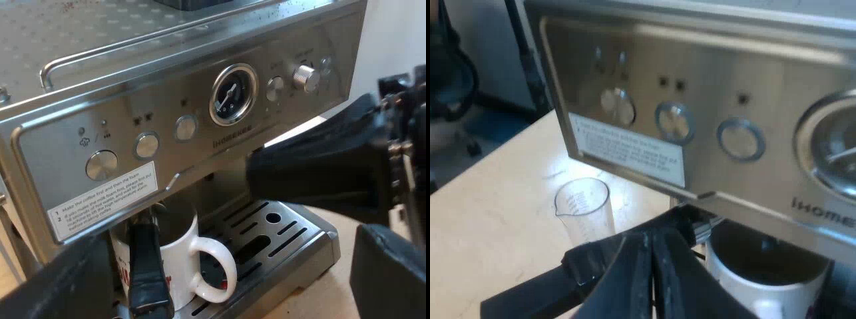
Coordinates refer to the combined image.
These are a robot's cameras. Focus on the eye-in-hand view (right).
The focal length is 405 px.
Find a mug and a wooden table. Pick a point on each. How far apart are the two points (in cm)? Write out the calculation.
Mug: at (763, 286), depth ≈ 25.1 cm
Wooden table: at (490, 219), depth ≈ 53.4 cm
Gap in the image plane ≈ 27.7 cm
Depth gap = 53.4 − 25.1 = 28.3 cm
Distance = √(gap in the image plane² + depth gap²) = √(27.7² + 28.3²) = 39.6 cm
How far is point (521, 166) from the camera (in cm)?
61.5
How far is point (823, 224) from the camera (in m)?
0.165
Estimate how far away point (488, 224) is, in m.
0.526
